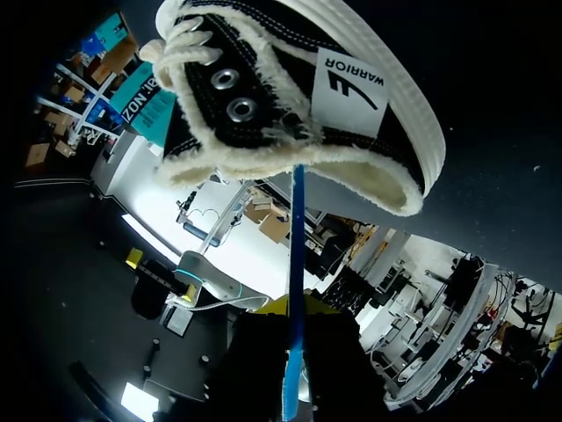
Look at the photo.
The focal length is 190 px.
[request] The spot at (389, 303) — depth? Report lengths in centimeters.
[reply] 355.9 centimeters
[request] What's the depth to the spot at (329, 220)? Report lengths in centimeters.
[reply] 244.5 centimeters
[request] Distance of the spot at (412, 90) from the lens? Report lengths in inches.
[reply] 2.5 inches
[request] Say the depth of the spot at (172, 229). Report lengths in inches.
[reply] 116.1 inches
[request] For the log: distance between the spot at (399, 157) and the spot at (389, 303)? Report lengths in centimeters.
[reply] 449.4 centimeters
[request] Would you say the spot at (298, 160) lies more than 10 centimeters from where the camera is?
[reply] no
